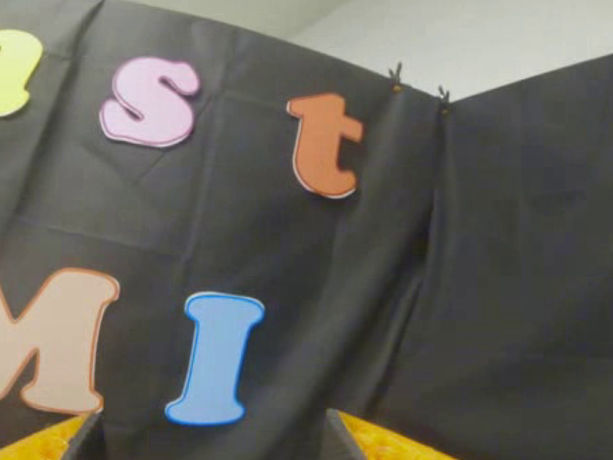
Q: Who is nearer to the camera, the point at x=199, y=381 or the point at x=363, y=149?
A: The point at x=199, y=381.
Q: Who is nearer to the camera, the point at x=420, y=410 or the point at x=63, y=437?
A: The point at x=63, y=437.
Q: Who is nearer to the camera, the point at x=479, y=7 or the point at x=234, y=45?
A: The point at x=234, y=45.
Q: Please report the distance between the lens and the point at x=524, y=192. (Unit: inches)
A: Approximately 36.1 in.
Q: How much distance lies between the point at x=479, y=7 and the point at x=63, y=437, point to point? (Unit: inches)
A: Approximately 72.0 in.
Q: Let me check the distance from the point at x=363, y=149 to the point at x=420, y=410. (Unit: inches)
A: Approximately 29.2 in.
